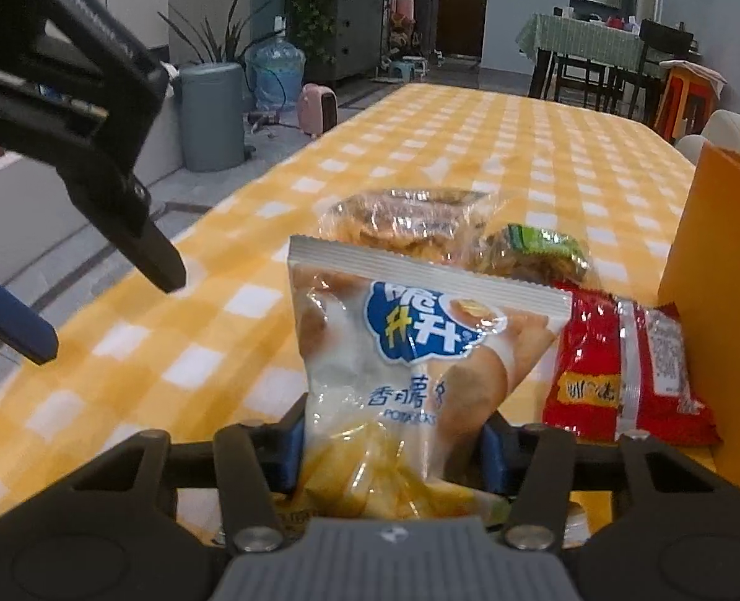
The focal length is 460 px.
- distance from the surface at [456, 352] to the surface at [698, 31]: 3723 mm
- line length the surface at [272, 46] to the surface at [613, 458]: 2731 mm
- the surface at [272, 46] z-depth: 2305 mm
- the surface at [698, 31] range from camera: 2281 mm
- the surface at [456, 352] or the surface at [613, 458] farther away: the surface at [456, 352]
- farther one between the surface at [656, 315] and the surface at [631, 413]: the surface at [656, 315]
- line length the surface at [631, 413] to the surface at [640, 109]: 3912 mm
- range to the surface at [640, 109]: 3077 mm
